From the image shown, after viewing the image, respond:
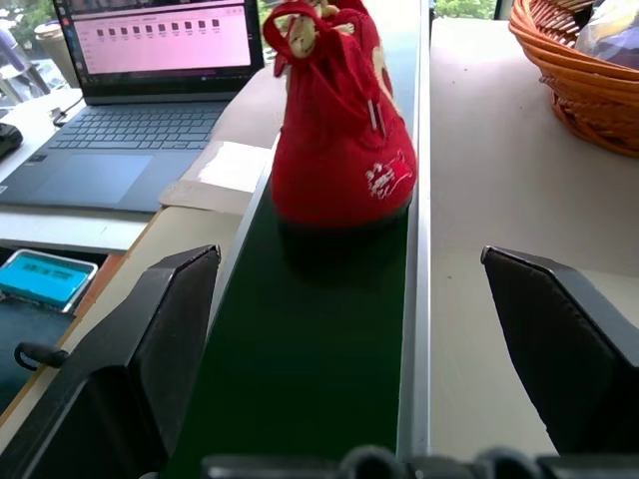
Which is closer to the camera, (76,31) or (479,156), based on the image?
(479,156)

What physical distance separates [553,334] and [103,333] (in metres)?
0.081

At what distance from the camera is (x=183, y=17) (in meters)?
0.584

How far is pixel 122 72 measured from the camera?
0.643 metres

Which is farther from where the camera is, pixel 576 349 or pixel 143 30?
pixel 143 30

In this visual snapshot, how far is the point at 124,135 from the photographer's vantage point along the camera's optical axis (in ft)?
1.937

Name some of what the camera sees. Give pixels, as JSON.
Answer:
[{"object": "dark green conveyor belt", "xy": [319, 339]}]

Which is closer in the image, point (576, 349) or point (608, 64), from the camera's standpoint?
point (576, 349)

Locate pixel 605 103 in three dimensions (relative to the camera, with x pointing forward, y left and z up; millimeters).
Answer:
(272, -202, 97)

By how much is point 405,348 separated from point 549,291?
68 millimetres

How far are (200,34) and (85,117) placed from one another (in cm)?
24.7

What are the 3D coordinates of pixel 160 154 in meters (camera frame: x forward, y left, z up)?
(0.537, 0.217, 0.119)

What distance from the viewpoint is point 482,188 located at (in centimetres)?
28.8

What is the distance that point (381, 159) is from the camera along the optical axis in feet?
0.533

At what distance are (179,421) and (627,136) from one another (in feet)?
1.155

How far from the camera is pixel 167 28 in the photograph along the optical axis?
0.596 meters

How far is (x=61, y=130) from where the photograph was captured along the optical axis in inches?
25.09

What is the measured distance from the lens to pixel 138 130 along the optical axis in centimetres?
59.4
